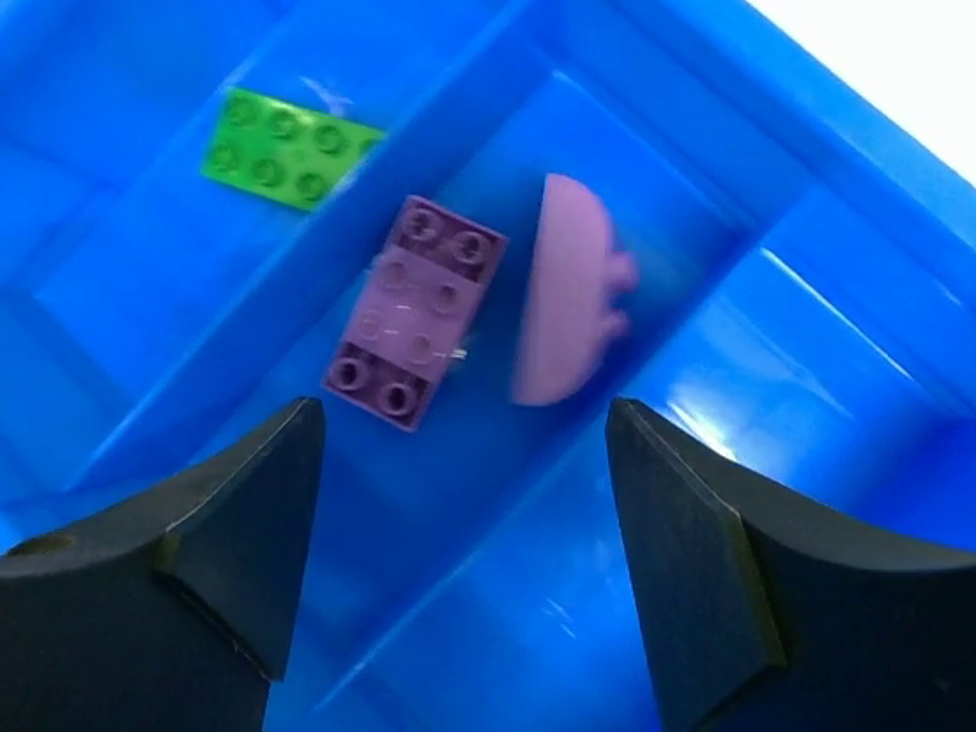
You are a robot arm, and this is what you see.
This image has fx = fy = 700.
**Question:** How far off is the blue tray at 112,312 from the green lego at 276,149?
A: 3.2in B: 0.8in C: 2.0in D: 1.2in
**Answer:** A

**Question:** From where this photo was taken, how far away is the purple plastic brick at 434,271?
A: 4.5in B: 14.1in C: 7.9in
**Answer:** C

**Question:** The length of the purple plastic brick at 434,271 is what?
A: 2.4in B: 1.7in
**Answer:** A

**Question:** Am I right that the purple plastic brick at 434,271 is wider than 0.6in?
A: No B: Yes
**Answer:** B

